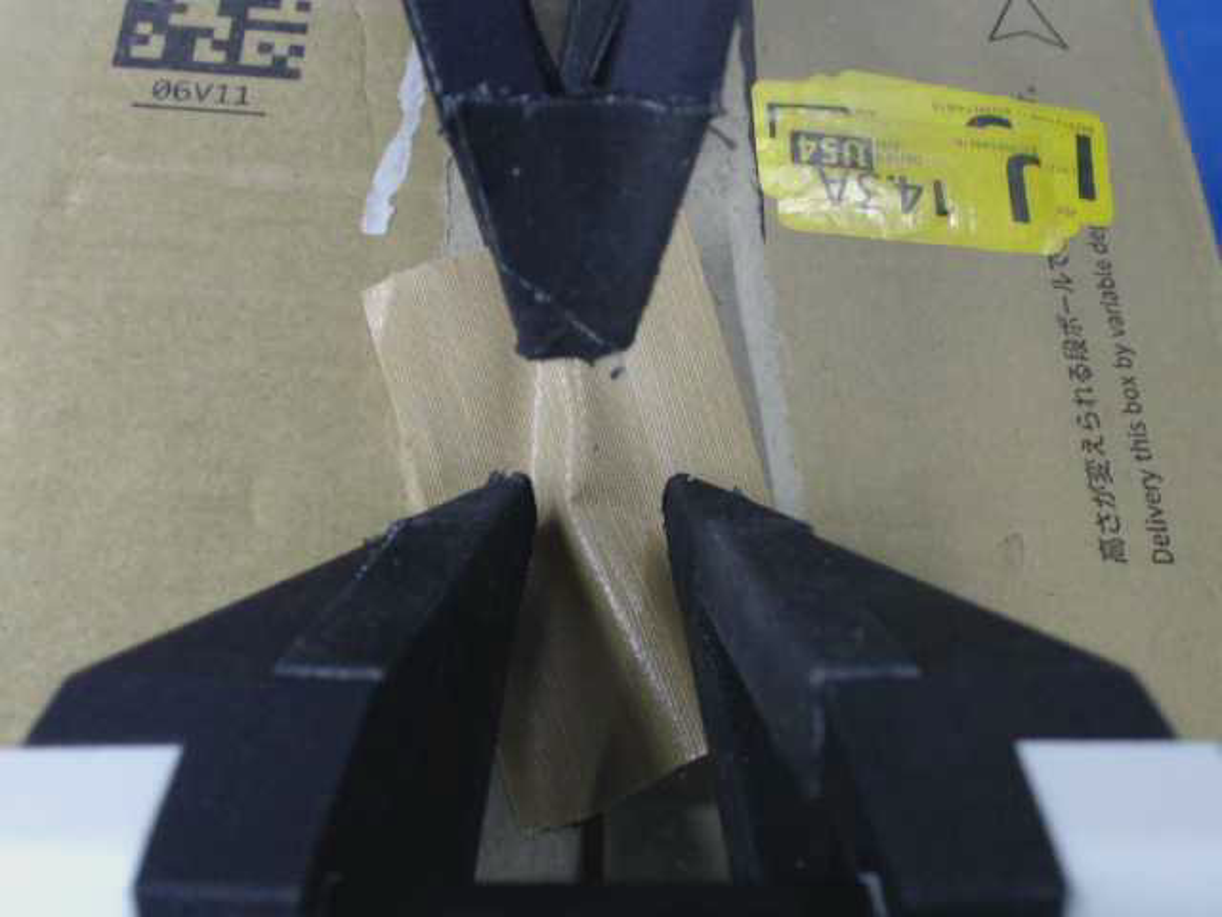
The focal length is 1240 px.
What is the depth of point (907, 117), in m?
0.213
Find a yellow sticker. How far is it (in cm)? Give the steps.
Pixel: (871, 157)
Opposite edges: (759, 145), (1108, 179)
Size in pixels = √((1108 − 759)² + (179 − 145)²) = 351 px
Physical size ≈ 6.2 cm
Distance from the camera = focal length × physical size ÷ size in pixels = 1240 × 6.2 ÷ 351 = 21.9 cm
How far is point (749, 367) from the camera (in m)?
0.187
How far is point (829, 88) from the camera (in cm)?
21.3
